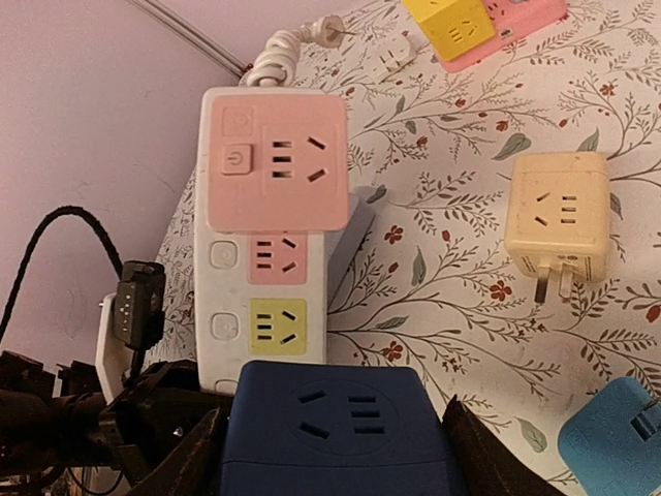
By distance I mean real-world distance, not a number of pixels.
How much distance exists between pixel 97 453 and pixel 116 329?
0.301 feet

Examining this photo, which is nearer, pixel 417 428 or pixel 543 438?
pixel 417 428

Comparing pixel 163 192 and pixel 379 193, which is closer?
pixel 379 193

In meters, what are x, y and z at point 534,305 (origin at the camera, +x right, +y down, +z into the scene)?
(0.125, 0.037, 0.192)

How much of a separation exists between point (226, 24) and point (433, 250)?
740mm

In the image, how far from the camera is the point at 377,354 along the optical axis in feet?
0.83

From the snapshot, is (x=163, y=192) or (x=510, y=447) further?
(x=163, y=192)

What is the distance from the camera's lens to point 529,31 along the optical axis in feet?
0.85

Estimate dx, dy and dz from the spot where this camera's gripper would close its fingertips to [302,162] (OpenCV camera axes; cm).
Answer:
(-1.4, -8.6, 4.6)

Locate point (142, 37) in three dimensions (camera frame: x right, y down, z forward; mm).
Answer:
(-451, -492, 647)

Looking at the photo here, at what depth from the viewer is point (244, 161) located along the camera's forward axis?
0.13 meters

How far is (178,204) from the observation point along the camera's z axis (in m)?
0.76

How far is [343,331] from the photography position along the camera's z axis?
0.932 feet

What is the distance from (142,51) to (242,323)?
0.79 metres

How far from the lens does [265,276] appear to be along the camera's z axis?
7.71 inches

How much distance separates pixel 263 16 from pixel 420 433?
79.1 centimetres

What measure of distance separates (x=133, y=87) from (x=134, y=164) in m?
0.18

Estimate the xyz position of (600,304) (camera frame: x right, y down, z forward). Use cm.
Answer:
(15.6, 3.4, 16.3)

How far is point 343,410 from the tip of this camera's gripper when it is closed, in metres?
0.01

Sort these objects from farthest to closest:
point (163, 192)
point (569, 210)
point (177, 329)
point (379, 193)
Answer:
1. point (163, 192)
2. point (177, 329)
3. point (379, 193)
4. point (569, 210)

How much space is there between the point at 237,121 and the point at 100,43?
76.9 centimetres

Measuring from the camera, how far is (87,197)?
23.96 inches

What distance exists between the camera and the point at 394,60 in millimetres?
364

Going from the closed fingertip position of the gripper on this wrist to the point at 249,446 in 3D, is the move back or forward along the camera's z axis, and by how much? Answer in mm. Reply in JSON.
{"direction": "back", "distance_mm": 24}

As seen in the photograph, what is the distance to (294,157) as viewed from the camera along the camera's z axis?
0.455ft

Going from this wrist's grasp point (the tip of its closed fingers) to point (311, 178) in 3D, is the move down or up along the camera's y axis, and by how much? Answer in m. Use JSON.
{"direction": "up", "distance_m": 0.080}

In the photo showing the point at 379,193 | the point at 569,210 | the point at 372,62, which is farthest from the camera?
the point at 372,62
